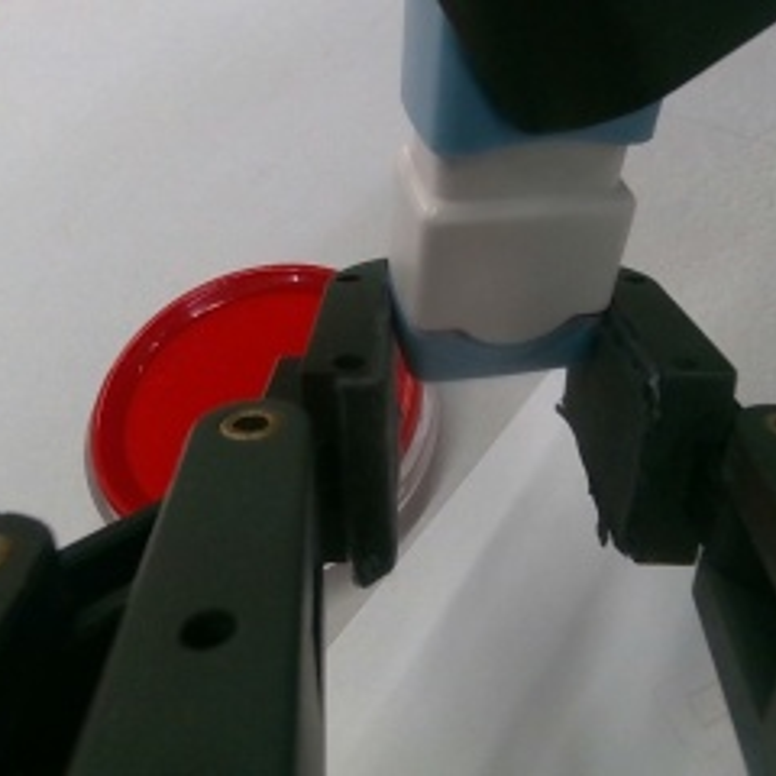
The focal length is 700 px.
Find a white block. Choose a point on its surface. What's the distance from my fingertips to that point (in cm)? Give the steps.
Where the fingertips would meet: at (467, 358), depth ~ 10.8 cm
White block: at (515, 218), depth ~ 8.6 cm
Ahead = object depth - fingertip depth = 8.6 - 10.8 = -2.2 cm
Right of the fingertips ~ 0.5 cm
Down from the fingertips ~ -1.6 cm
Distance = sqrt(ahead**2 + right**2 + down**2) = sqrt((-2.2)**2 + 0.5**2 + (-1.6)**2) = 2.8 cm
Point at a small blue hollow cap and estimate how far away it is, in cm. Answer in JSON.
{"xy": [463, 127], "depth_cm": 7.9}
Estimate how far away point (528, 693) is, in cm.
12.9
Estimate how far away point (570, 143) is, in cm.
8.3
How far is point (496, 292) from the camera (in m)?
0.092
